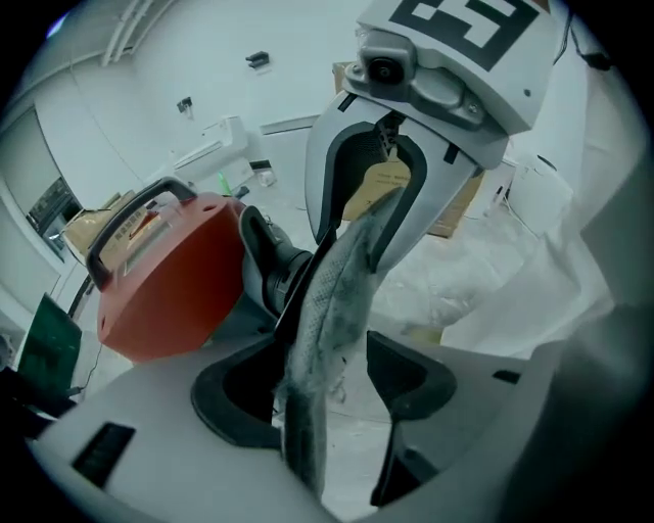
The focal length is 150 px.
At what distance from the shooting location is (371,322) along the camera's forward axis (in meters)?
0.466

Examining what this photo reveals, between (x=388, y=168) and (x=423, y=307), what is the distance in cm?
51.8

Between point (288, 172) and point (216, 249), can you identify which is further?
point (288, 172)

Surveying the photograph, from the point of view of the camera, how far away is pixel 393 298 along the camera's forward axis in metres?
0.502

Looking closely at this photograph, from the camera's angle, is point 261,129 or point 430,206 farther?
point 261,129

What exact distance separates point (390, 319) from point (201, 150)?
158.0cm

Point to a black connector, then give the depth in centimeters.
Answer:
(269, 269), 13.0 centimeters

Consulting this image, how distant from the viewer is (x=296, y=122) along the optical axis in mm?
480

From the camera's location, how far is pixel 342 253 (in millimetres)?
114

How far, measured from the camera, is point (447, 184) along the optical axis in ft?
0.271

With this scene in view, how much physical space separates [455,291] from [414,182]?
60.0 centimetres

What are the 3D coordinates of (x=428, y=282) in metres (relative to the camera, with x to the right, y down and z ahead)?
(0.389, 0.093, 0.519)

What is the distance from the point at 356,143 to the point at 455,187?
0.080 meters

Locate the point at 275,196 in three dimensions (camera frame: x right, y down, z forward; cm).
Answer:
(-36.5, -44.2, 103.6)

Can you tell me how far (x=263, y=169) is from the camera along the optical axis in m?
1.521

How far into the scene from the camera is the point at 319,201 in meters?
0.118

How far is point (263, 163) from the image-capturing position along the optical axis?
1496 mm

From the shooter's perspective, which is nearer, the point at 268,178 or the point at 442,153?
the point at 442,153
